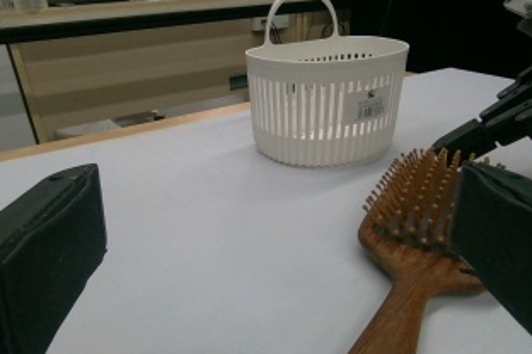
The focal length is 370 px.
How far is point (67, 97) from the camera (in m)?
1.375
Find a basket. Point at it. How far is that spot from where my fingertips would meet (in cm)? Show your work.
Where the fingertips would meet: at (269, 179), depth ≈ 11.4 cm
Basket: at (326, 82), depth ≈ 30.7 cm
Ahead = object depth - fingertip depth = 30.7 - 11.4 = 19.3 cm
Right of the fingertips ≈ 6.4 cm
Down from the fingertips ≈ -6.8 cm
Total distance = √(ahead² + right² + down²) = √(19.3² + 6.4² + (-6.8)²) = 21.4 cm
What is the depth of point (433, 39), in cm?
122.3
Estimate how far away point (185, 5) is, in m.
1.392
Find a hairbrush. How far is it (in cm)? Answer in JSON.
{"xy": [411, 201], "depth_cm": 23.3}
